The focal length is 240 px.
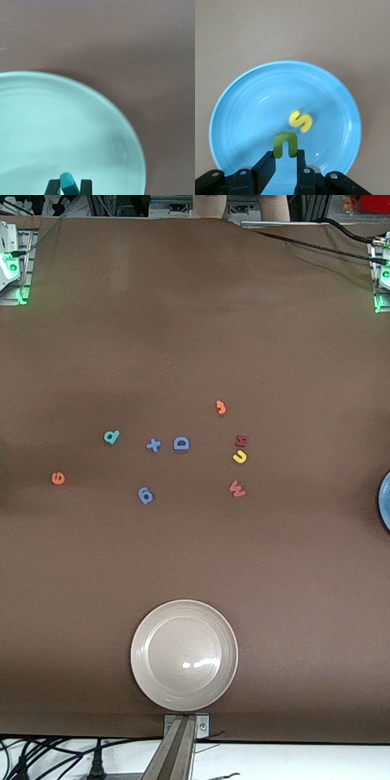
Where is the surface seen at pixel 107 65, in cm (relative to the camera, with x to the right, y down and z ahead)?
(0.8, -2.7, 20.1)

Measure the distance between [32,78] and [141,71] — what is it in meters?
0.093

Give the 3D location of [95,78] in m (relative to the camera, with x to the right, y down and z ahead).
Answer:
(-0.002, -0.016, 0.202)

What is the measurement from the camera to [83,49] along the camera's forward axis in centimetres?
19.5

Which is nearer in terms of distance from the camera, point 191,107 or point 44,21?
point 44,21

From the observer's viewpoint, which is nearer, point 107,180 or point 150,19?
point 150,19

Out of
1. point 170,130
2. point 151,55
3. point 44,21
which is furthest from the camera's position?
point 170,130

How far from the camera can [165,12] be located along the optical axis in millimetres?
199

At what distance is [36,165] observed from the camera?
0.684 feet

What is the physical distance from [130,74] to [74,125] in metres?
0.066

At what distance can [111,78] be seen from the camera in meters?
0.205

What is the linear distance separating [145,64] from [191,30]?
48 mm

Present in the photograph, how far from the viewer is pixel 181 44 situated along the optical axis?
208 millimetres

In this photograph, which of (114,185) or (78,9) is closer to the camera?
(78,9)

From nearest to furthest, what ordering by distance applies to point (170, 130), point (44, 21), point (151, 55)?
1. point (44, 21)
2. point (151, 55)
3. point (170, 130)

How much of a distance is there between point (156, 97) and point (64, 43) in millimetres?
93

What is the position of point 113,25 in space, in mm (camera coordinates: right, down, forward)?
(12, -58, 195)

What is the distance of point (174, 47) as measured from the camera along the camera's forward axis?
0.207 meters

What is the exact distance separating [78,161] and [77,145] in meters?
0.016

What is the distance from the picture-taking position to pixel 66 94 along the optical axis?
192 millimetres

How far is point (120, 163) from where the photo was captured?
0.702ft

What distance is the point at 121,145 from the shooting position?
0.679 ft

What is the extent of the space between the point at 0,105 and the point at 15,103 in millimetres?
12
